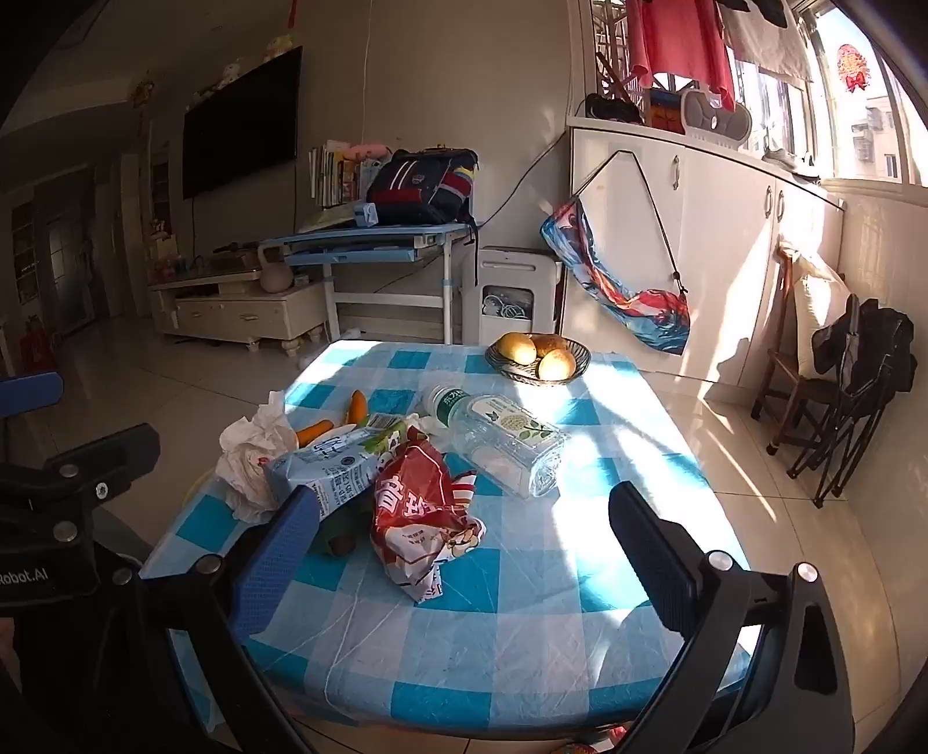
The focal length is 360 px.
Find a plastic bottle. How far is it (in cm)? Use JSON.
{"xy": [517, 449], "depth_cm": 27.9}
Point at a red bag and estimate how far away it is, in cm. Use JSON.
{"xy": [423, 527], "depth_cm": 22.0}
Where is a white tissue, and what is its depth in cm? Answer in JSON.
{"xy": [249, 443], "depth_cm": 25.4}
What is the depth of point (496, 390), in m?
0.449
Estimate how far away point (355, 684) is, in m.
0.146
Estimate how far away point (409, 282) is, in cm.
158.7
